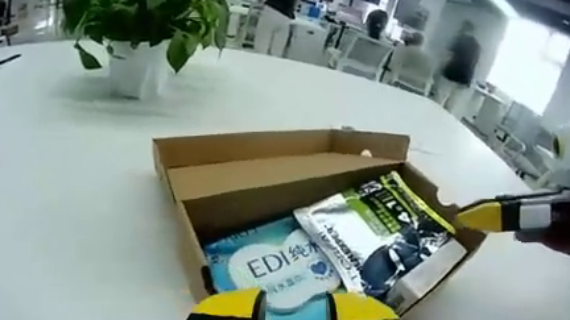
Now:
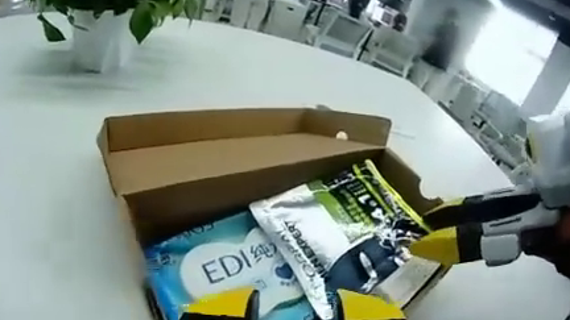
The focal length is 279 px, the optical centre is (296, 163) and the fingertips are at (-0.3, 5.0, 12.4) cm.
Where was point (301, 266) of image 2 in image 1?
[340, 261]
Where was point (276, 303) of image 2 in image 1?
[311, 295]
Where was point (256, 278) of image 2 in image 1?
[295, 273]
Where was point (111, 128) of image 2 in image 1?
[160, 148]
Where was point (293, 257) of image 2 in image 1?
[333, 253]
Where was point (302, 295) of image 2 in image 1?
[339, 286]
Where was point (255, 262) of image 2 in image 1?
[293, 261]
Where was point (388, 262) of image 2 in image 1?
[414, 257]
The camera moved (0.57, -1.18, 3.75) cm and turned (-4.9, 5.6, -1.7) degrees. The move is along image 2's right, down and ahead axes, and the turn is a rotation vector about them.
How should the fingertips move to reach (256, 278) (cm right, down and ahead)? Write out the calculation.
In image 1: (295, 273)
Lens distortion: small
With the camera's turn undone = (295, 273) rotated by (4.9, -5.6, 1.7) degrees = (265, 246)
Parallax in y = 246 - 278 = -32 px
Pixels from centre = 246 - 163 = 83 px
Depth = (focal length · move down - pixels from centre · move ahead) / parallax = (279 · (-1.18) - 83 · 3.75) / (-32) = (-329.22 - 311.25) / (-32) = -640.47 / (-32) = 20.0 cm
Right of the camera ≈ -3.1 cm
Down from the camera ≈ 8.9 cm
Offset = (right, down, depth) - fingertips = (-3.1, 8.9, 20.0) - (-0.3, 5.0, 12.4) = (-2.8, 3.9, 7.6) cm
Between the fingers? no
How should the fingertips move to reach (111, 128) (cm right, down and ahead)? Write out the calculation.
In image 1: (160, 148)
Lens distortion: too large to triangulate
Depth by eye ≈ 25.7 cm
Right of the camera ≈ -20.5 cm
Down from the camera ≈ -3.9 cm
Offset = (right, down, depth) - fingertips = (-20.5, -3.9, 25.7) - (-0.3, 5.0, 12.4) = (-20.2, -8.9, 13.3) cm
Between the fingers? no
